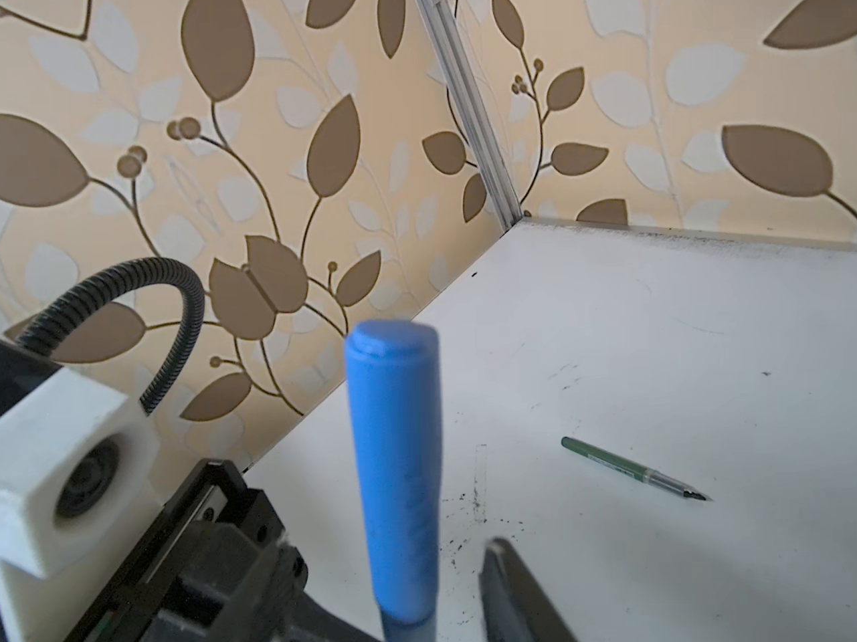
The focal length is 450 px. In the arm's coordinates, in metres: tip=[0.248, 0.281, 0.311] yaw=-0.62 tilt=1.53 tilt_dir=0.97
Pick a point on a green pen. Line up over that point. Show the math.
Green pen: pixel (600, 456)
Spot straight below the gripper: below the picture
Error right in the picture ≈ 0.081 m
Error up in the picture ≈ 0.239 m
Picture right, in the arm's axes = (cos(yaw), sin(yaw)) = (cos(-0.62), sin(-0.62)) = (0.814, -0.581)
Picture up, in the arm's axes = (-sin(yaw), cos(yaw)) = (0.581, 0.814)
Move = error right · picture right + error up · picture up = 0.081 · (0.814, -0.581) + 0.239 · (0.581, 0.814) = (0.205, 0.147) m
Goal = tip + move = (0.248, 0.281) + (0.205, 0.147) = (0.453, 0.428) m
Distance to move = √(0.205² + 0.147²) = 0.252 m
Lined up before the move (within 0.02 m)? 0.252 ≥ 0.02, so no
